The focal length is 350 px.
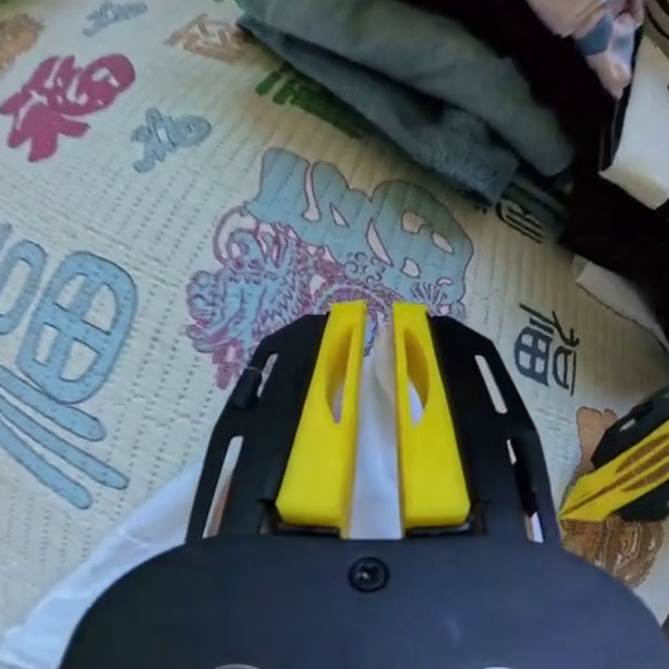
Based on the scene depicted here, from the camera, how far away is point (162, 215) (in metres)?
0.199

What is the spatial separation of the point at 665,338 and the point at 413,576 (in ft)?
1.221

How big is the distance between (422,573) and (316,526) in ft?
0.079

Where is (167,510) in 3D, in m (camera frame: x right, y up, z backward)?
(-0.089, -0.093, -0.166)

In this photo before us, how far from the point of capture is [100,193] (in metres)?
0.194

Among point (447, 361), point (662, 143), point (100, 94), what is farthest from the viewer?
point (100, 94)

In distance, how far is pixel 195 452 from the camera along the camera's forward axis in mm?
178

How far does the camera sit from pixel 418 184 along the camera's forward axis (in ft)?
0.788

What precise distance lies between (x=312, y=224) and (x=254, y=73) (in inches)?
5.87

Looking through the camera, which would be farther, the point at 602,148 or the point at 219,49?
the point at 219,49

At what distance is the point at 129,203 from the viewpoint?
0.197 m

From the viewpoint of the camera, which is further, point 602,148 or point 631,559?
point 631,559

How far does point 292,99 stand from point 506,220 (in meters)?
0.197

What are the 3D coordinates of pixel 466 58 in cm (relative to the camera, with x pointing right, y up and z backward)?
(8.4, 18.4, -18.1)

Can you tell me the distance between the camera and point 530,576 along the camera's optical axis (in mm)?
45

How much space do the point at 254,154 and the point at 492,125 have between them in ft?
0.553

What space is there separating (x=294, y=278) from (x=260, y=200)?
0.057 m

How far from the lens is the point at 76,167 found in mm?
194

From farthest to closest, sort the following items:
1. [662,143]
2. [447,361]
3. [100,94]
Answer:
[100,94] → [662,143] → [447,361]

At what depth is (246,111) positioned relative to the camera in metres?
0.226

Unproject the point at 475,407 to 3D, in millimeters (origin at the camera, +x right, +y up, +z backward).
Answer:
(33, -18, -80)

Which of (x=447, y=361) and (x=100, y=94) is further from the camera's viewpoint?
(x=100, y=94)

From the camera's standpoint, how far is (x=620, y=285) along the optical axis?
0.790 feet
